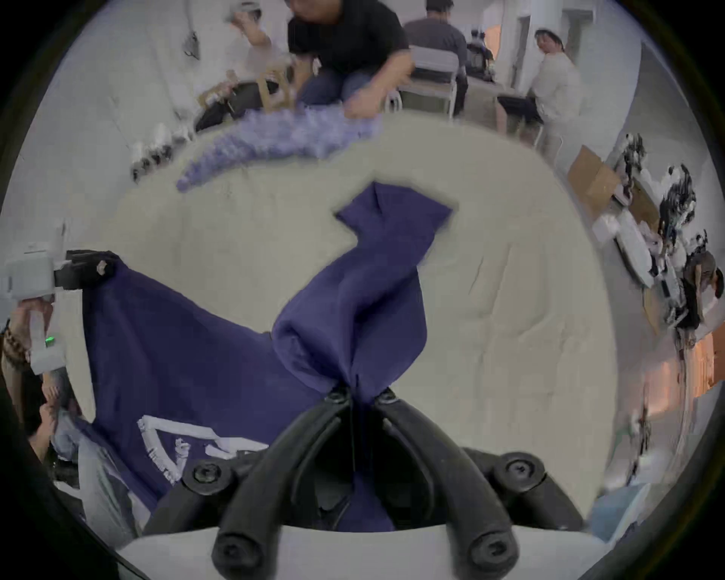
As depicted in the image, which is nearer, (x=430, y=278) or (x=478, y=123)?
(x=430, y=278)

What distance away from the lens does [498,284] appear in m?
0.248

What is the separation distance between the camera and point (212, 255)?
295 millimetres

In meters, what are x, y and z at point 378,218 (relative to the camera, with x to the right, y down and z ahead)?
(0.022, -0.103, 0.294)

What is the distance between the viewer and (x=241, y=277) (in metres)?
0.272

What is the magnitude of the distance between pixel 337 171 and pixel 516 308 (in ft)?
1.250

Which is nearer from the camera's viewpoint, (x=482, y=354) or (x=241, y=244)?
(x=482, y=354)

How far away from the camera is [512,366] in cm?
20.0

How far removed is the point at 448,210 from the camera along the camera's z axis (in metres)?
0.308

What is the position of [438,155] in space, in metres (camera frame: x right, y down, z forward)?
(0.169, -0.303, 0.399)

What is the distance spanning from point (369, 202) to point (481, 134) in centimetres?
53.1

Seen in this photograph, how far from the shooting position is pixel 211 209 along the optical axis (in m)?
0.354

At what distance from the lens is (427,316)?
0.236 metres

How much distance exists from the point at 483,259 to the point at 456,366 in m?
0.154

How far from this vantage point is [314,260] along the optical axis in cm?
27.7

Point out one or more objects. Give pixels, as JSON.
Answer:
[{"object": "bunched cloth", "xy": [353, 344]}]

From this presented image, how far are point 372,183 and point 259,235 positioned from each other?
0.206 m

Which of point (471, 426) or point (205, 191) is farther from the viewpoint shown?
point (205, 191)
